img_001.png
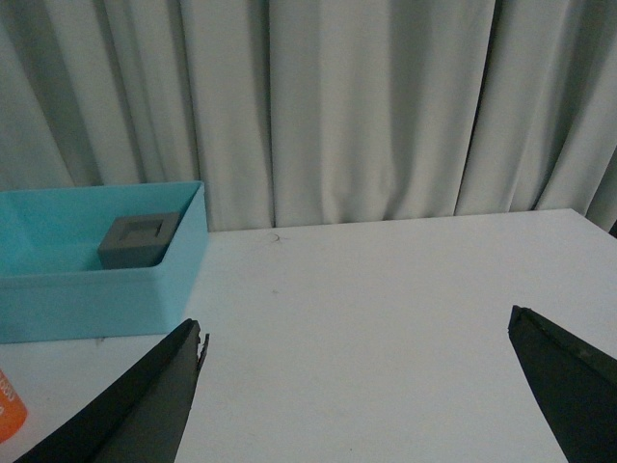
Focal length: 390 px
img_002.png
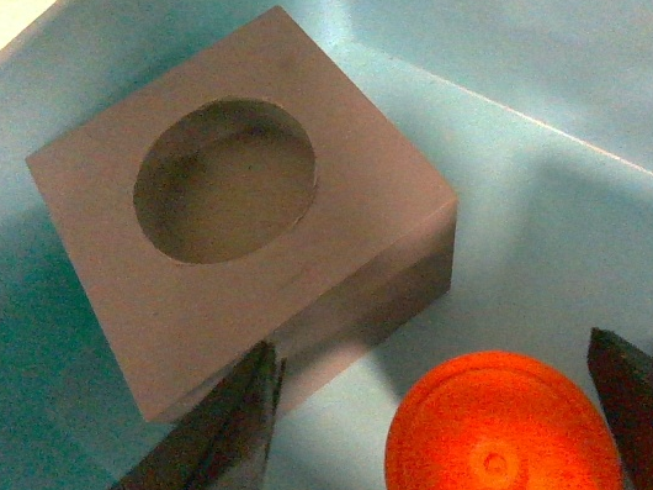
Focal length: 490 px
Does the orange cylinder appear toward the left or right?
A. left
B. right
B. right
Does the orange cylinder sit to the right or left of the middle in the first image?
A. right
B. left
B. left
